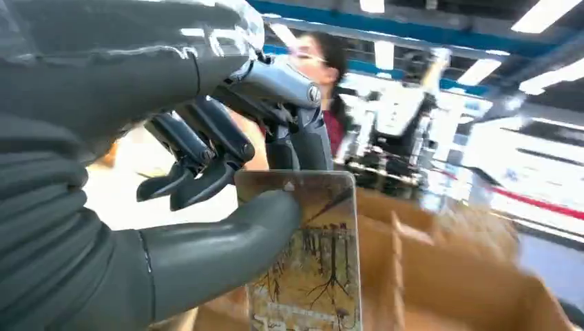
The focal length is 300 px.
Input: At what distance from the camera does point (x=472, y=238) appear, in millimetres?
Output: 245 millimetres.
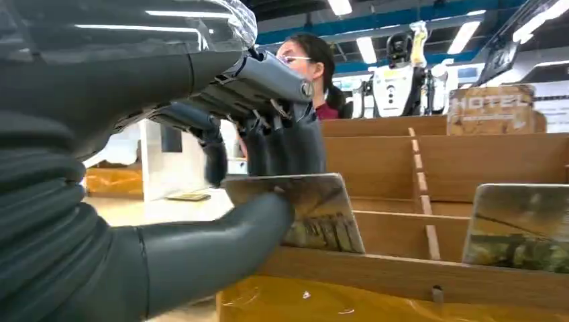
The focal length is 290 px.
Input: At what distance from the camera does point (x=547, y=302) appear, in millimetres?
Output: 119 millimetres.
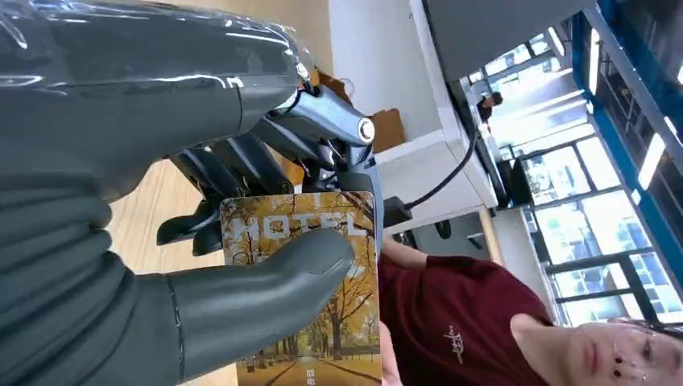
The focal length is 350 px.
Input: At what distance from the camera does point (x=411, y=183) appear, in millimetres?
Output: 401 millimetres.
